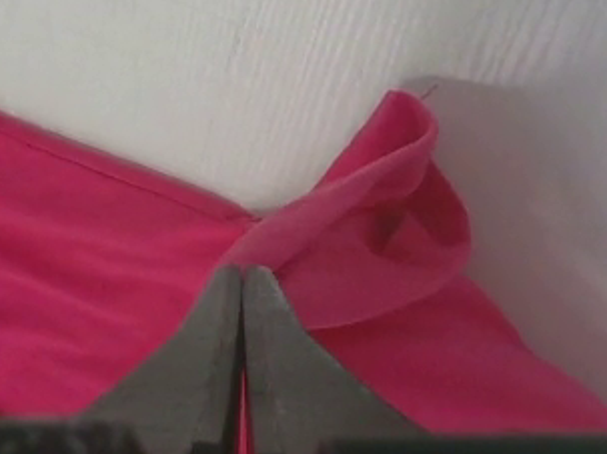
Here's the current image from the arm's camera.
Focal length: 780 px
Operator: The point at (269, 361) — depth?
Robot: Around 3.9 in.
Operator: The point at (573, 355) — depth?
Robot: Around 10.2 in.
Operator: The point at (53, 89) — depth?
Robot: Around 13.0 in.
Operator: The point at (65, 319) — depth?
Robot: Around 14.2 in.
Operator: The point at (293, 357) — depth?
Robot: Around 4.0 in.
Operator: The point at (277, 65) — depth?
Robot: Around 11.0 in.
